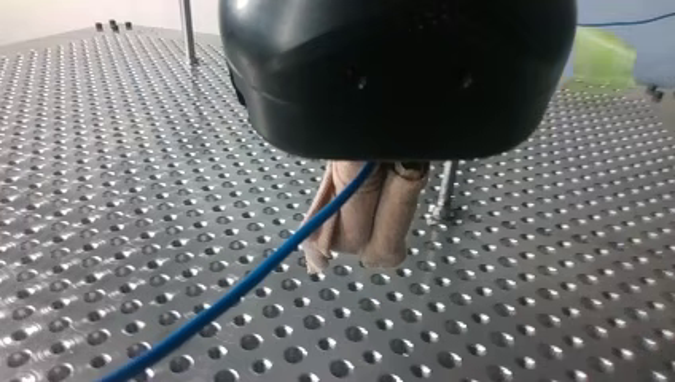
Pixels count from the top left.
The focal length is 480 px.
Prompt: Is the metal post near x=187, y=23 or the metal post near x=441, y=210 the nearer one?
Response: metal post near x=441, y=210

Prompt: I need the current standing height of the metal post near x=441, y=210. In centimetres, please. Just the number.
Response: 3.6

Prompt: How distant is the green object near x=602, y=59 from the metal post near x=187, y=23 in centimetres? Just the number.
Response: 51.8

